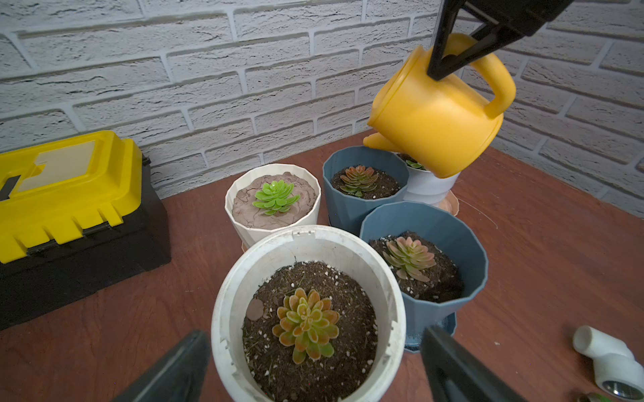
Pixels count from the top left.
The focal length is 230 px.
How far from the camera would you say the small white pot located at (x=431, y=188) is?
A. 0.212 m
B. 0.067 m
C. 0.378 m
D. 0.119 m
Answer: C.
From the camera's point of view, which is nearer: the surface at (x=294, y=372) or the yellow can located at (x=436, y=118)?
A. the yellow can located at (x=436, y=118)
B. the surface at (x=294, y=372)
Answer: B.
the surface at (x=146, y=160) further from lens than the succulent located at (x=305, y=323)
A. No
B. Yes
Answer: B.
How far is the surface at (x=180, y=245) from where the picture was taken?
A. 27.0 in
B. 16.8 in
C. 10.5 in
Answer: B.
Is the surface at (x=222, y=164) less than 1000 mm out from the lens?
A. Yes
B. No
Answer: A.
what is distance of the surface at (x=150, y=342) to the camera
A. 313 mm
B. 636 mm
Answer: A.
